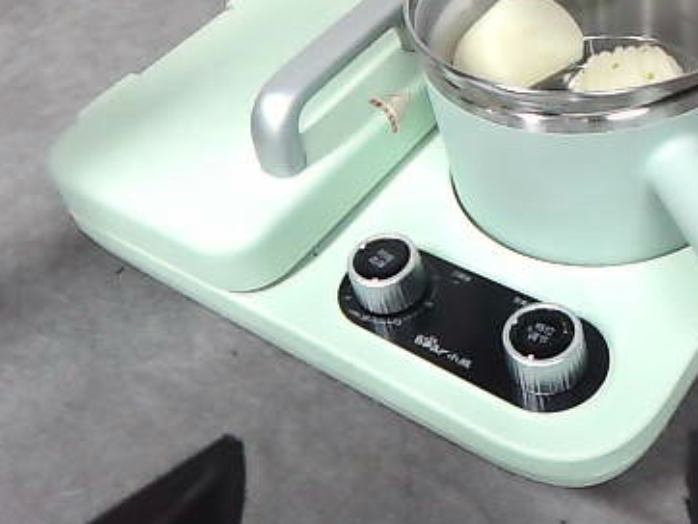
A straight line from the chrome handle at pixel (280, 108) to the mint-green round small steamer at pixel (612, 160) would be 15.8 centimetres long.
A straight line from the flat mint-green rectangular griddle lid at pixel (207, 149) to the ridged bun at pixel (627, 68) would be 21.1 centimetres long.
A straight line from the smooth bun at pixel (519, 41) to the surface at (402, 486) would be 21.1 centimetres long.
A straight line from the surface at (552, 324) to the surface at (0, 322) would be 34.0 centimetres long.
A straight line from the surface at (529, 442) to the surface at (93, 438) would be 23.6 centimetres long.
A straight line from the surface at (128, 16) to the surface at (546, 311) would be 53.2 centimetres long.
